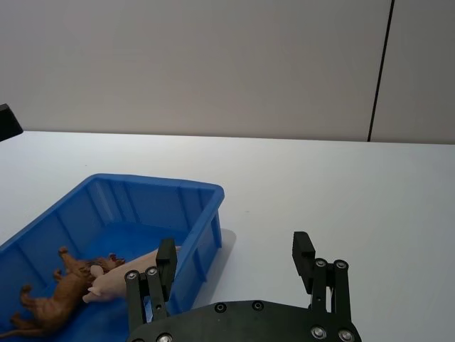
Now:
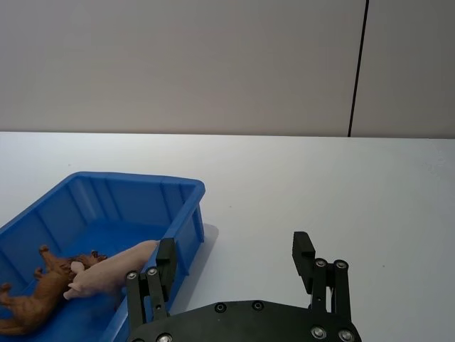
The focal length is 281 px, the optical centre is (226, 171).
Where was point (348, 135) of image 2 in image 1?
[368, 139]
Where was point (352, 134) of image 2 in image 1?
[372, 138]
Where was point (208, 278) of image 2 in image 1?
[226, 285]
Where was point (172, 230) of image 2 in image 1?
[192, 236]
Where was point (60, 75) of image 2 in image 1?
[79, 77]
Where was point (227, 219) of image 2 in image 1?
[244, 224]
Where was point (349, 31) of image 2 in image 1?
[371, 33]
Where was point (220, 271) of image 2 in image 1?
[238, 277]
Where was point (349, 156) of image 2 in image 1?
[369, 161]
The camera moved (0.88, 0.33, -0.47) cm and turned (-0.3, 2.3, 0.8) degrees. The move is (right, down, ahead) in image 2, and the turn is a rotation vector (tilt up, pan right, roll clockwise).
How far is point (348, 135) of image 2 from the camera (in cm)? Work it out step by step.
Same point in image 1: (368, 139)
Lens distortion: small
With the camera's turn undone = (368, 139) rotated by (0.3, -2.3, -0.8) degrees = (354, 136)
Disparity in x = 354 - 348 = 6 px, too small to triangulate
Depth ≈ 50.7 cm
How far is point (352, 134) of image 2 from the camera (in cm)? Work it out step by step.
Same point in image 1: (372, 138)
Lens distortion: small
With the camera's turn undone = (372, 138) rotated by (0.3, -2.3, -0.8) degrees = (358, 135)
Disparity in x = 358 - 352 = 6 px, too small to triangulate
Depth ≈ 50.3 cm
